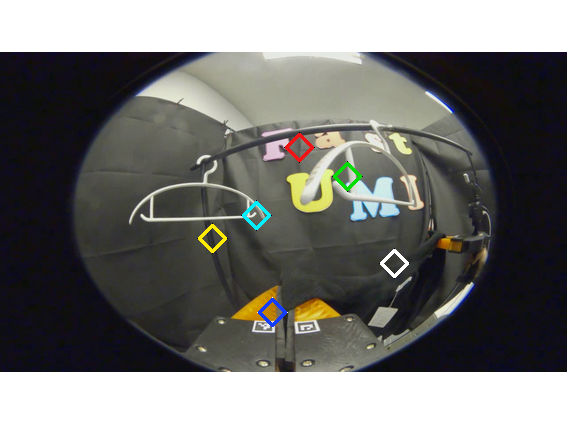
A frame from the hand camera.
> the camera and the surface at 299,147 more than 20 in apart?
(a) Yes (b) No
(a) Yes
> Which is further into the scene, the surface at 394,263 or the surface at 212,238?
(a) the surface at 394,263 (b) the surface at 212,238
(a) the surface at 394,263
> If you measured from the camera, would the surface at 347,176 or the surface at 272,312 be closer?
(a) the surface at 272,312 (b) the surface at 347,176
(a) the surface at 272,312
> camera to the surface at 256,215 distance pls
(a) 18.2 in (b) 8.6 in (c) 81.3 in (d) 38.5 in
(d) 38.5 in
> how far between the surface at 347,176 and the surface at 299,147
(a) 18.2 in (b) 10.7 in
(a) 18.2 in
